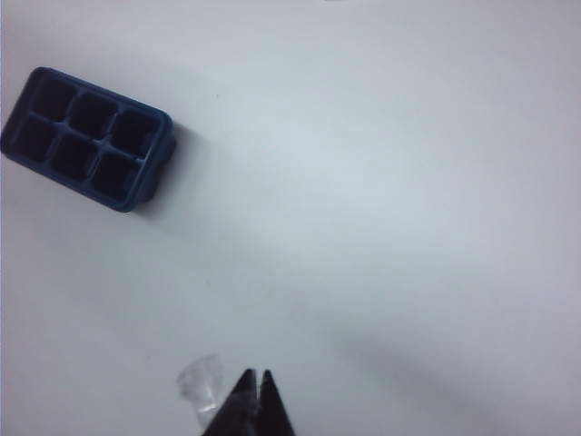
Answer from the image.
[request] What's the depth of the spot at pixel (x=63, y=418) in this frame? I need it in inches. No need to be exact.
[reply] about 11 in
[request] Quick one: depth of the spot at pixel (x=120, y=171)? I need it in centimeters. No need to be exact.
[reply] about 26 cm
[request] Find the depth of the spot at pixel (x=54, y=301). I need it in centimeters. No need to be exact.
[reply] about 29 cm
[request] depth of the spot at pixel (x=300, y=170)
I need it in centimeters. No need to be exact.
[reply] about 27 cm
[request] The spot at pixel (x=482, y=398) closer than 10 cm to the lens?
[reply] no
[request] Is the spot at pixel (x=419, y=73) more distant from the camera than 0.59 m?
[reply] no
